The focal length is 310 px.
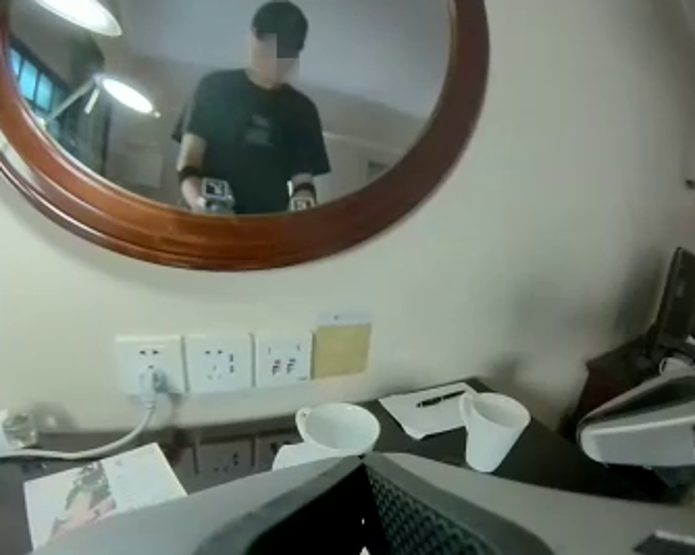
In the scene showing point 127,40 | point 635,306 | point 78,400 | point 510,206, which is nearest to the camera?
point 127,40

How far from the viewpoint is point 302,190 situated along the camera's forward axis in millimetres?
412

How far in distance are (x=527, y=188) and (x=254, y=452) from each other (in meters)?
0.731

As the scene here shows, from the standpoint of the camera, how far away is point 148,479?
0.284 metres

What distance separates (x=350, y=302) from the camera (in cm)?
49.5

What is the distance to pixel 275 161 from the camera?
1.284 feet

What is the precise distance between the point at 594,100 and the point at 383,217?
0.774m

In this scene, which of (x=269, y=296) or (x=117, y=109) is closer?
(x=117, y=109)

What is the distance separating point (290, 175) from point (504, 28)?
548mm

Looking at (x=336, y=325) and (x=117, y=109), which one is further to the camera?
(x=336, y=325)

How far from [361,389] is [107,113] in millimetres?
557

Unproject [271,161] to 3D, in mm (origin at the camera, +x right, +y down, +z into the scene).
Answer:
(-98, -151, 388)

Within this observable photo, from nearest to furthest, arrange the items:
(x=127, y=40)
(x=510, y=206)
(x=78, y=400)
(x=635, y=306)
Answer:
(x=127, y=40) < (x=78, y=400) < (x=510, y=206) < (x=635, y=306)

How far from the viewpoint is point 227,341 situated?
419 mm

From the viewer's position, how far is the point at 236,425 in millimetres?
449

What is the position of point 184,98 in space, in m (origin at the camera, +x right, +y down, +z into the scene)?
(-0.196, -0.216, 0.328)

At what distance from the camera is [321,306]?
47.6cm

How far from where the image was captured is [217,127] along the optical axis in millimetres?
353

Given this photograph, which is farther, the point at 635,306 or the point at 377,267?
the point at 635,306

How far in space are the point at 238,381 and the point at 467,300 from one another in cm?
45.0

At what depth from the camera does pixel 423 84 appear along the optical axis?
45.6 centimetres

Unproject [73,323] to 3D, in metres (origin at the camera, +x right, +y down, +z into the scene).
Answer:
(-0.354, 0.055, 0.331)

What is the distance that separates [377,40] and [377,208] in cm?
25.9
